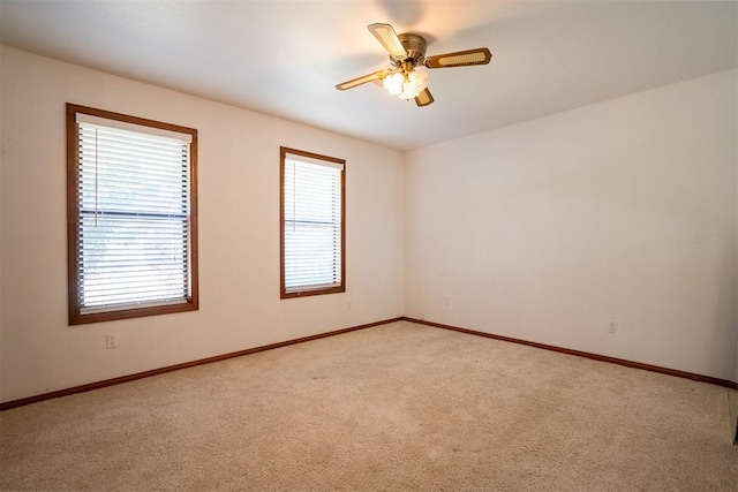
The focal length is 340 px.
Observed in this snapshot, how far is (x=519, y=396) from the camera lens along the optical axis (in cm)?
263

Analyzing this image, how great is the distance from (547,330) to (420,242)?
2.05 m

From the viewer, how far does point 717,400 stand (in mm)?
2594

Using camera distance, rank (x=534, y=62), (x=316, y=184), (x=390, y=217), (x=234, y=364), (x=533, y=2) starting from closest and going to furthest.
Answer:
(x=533, y=2)
(x=534, y=62)
(x=234, y=364)
(x=316, y=184)
(x=390, y=217)

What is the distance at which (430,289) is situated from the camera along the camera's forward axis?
16.5 ft

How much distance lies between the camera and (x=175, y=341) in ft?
10.5

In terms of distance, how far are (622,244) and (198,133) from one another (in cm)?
428

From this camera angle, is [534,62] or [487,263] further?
[487,263]

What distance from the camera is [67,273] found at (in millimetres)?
2705

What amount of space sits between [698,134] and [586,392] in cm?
242

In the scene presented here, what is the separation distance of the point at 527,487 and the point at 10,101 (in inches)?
162

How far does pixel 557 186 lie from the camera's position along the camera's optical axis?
381cm

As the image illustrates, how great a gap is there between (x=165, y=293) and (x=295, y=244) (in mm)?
1465

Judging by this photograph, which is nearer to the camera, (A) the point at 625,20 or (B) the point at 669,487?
(B) the point at 669,487

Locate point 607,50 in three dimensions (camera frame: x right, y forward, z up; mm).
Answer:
(1729, 2500, 1424)

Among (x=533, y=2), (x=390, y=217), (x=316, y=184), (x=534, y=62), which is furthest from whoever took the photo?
(x=390, y=217)

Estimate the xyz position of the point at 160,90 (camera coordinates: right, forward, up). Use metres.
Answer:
(-1.90, 3.15, 1.42)

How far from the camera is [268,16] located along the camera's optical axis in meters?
2.14

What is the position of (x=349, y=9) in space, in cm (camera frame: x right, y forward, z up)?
(-11, 208, 143)

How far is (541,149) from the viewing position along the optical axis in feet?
12.9

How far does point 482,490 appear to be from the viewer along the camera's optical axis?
1.64m

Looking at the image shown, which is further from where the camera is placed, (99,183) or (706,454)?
(99,183)

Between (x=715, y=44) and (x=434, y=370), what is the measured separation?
327 cm
